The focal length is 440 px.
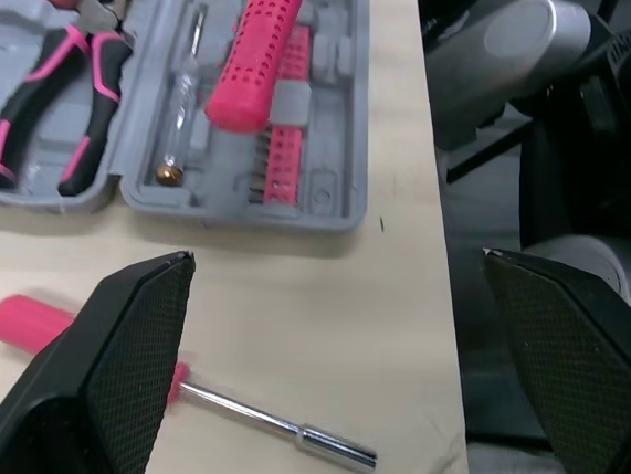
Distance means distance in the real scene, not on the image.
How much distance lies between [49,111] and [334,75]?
158 mm

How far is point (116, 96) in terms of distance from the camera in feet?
0.753

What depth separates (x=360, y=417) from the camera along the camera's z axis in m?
0.195

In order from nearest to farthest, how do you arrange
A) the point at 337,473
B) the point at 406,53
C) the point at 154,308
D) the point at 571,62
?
the point at 154,308, the point at 337,473, the point at 406,53, the point at 571,62

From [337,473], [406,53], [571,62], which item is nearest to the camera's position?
[337,473]

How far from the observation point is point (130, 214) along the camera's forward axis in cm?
22.2

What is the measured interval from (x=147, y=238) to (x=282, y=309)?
7.7 centimetres

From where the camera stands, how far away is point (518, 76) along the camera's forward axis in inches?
15.40

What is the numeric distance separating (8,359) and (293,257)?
136mm

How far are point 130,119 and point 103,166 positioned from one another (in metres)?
0.030

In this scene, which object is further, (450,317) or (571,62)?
(571,62)

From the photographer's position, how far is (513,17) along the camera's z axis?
388 millimetres

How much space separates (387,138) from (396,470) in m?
0.167

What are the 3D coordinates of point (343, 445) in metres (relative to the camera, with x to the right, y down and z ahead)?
(0.012, 0.089, 0.189)

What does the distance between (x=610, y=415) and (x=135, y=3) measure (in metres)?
0.294

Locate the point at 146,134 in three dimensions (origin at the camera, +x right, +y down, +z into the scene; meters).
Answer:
(-0.085, -0.052, 0.217)

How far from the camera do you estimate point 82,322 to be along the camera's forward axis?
0.066 m

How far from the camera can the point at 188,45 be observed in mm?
243

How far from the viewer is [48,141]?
225mm

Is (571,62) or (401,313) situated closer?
(401,313)

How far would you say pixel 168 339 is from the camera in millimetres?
85

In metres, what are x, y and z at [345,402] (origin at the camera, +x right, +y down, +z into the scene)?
(0.013, 0.074, 0.196)

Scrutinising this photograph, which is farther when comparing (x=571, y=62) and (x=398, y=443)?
(x=571, y=62)
